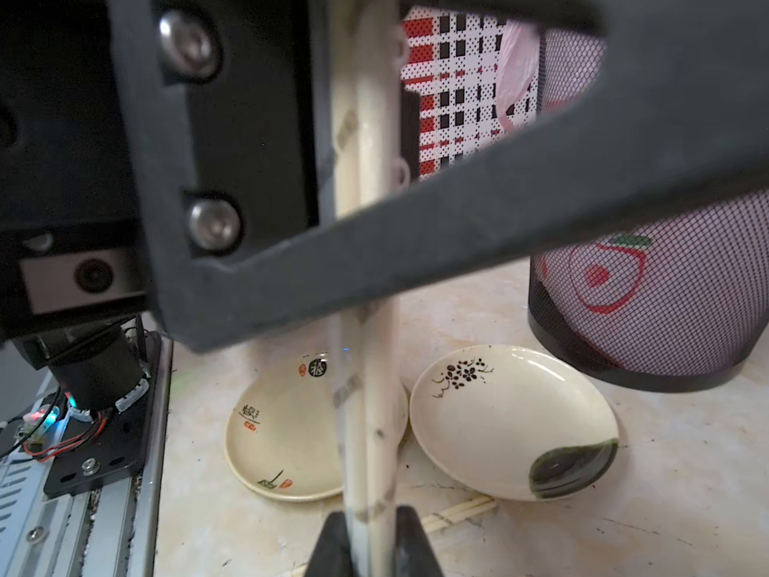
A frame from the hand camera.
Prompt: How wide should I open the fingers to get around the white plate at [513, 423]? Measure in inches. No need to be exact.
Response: 6 inches.

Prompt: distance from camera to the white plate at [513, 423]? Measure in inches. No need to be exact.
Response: 13 inches.

